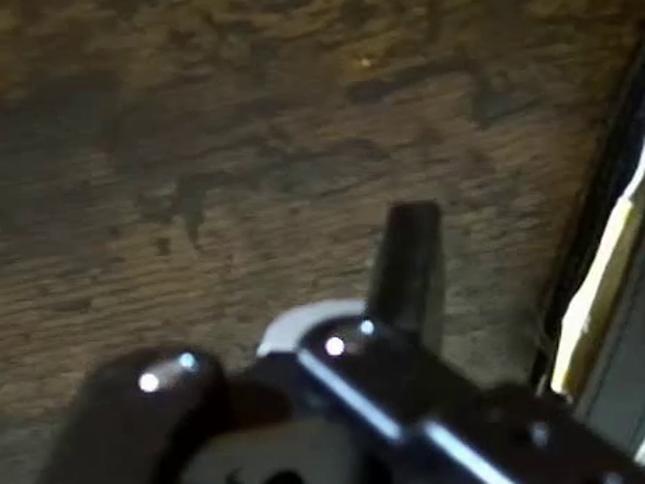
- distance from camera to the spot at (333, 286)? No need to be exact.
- About 23cm.
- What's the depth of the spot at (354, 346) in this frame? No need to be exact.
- About 12cm.
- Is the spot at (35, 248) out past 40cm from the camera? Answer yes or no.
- No.
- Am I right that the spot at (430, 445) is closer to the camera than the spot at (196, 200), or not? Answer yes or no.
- Yes.
